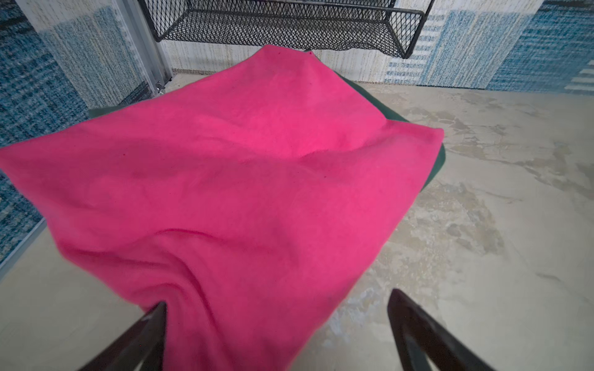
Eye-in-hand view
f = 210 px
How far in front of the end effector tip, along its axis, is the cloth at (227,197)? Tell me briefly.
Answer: 4 centimeters or so.
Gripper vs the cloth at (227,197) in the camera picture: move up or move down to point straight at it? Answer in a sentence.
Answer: Go up.
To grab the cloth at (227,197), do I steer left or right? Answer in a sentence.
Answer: The answer is left.
